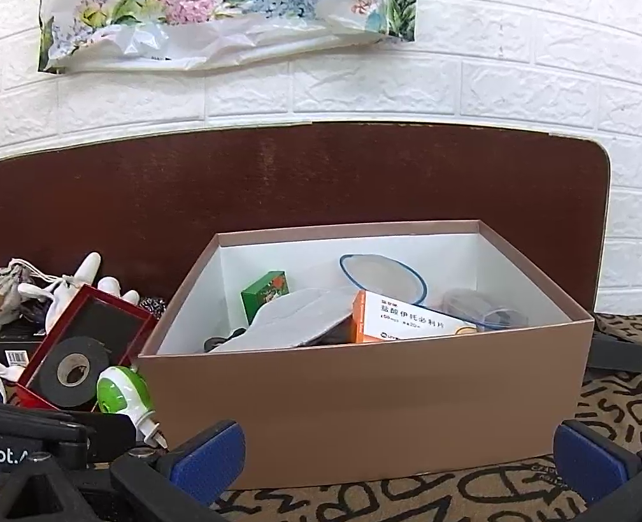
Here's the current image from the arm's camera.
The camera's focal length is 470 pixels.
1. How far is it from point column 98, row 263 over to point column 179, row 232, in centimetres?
11.5 cm
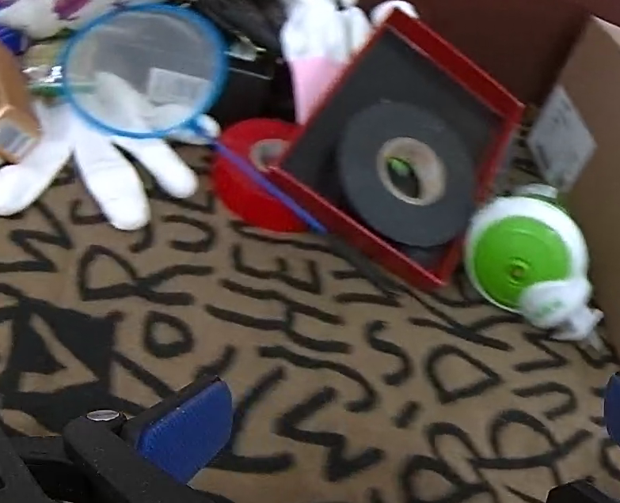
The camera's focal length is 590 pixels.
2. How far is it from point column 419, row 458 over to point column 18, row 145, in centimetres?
22.8 cm
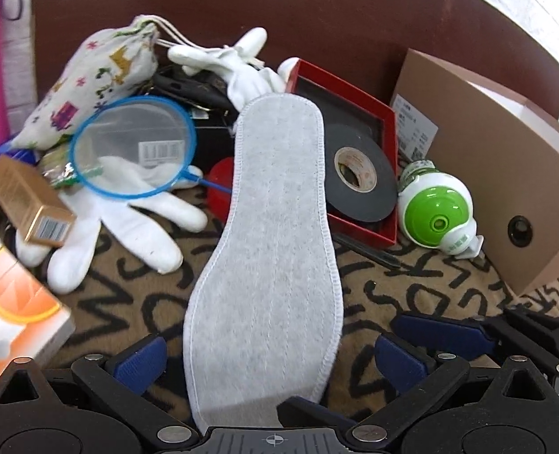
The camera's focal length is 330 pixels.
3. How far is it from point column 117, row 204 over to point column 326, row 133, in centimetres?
15.0 cm
